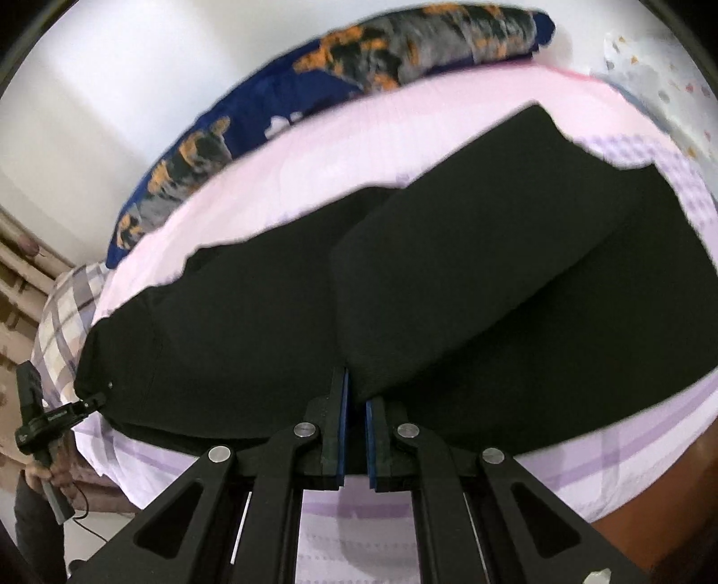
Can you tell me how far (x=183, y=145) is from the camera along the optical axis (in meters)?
0.378

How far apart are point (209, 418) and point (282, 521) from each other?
16.5 centimetres

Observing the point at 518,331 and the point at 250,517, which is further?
the point at 518,331

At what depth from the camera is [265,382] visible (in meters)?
0.173

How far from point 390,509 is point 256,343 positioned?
14.4cm

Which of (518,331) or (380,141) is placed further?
(380,141)

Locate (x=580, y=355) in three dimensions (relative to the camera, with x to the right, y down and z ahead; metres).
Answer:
(0.123, 0.028, 0.114)

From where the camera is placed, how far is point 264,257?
0.737 ft

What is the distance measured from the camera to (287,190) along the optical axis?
31.0cm

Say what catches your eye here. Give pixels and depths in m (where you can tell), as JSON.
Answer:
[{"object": "pants", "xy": [471, 270], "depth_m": 0.129}, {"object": "brown floor", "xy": [651, 494]}, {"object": "checked pillow", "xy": [63, 315]}]

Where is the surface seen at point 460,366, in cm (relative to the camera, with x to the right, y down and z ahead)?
(5.5, 3.3, 13.7)

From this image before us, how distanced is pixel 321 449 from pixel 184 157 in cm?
53.7

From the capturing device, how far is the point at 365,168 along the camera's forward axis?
0.898 feet

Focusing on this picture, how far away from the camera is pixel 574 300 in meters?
0.125

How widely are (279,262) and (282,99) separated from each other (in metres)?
0.314

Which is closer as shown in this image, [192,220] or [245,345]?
[245,345]

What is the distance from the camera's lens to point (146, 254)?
45.0 cm

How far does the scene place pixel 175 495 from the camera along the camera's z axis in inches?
1.81
